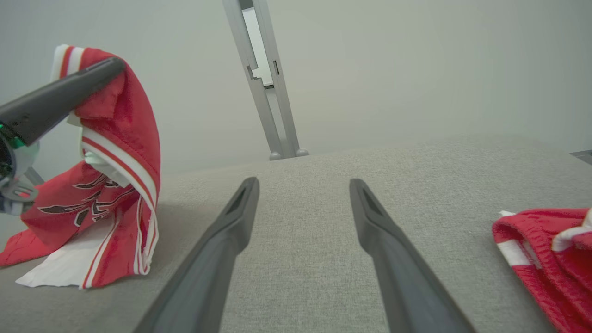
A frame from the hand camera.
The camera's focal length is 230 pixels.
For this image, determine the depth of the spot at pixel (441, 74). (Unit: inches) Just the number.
22.2
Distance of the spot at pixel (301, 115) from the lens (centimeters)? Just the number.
66.2
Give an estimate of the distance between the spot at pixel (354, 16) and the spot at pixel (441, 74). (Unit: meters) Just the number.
0.262
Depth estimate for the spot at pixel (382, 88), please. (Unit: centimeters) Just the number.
59.7
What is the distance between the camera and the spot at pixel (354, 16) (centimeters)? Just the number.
52.0
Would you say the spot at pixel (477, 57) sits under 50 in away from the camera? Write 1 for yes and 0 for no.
1
